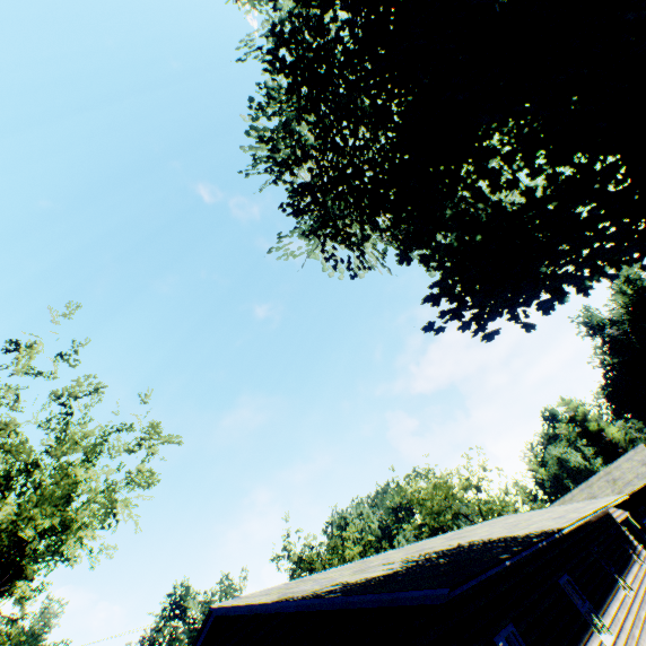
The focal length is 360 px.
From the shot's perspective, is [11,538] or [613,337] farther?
[613,337]

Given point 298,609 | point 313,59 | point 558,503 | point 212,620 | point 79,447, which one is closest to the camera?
point 298,609

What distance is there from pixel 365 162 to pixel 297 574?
61467 mm

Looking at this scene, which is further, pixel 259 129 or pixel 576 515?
pixel 259 129

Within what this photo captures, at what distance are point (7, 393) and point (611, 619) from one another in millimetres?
19752

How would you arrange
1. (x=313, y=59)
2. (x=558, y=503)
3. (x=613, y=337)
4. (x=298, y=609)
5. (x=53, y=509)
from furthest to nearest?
(x=613, y=337) > (x=558, y=503) > (x=313, y=59) > (x=53, y=509) > (x=298, y=609)

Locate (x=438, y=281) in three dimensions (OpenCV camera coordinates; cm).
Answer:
(420, -154, 1302)

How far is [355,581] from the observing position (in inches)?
331

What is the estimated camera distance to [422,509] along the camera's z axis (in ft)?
250

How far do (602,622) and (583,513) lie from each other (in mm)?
3598

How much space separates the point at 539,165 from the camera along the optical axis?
27.4ft

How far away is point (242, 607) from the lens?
8.56 m

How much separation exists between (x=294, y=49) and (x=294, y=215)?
6402mm

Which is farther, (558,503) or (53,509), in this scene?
(558,503)

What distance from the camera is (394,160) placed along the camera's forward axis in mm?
12809

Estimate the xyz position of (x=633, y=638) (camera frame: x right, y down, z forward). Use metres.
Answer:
(9.20, 9.31, 11.00)

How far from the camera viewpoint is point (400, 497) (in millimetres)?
76108

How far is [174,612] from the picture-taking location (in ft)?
229

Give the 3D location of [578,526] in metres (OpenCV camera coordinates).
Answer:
(10.66, 8.42, 15.31)

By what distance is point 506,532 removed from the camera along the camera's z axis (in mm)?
12314

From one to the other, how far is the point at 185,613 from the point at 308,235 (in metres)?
91.4

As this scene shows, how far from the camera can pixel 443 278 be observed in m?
12.5

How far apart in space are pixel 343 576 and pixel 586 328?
3301 inches
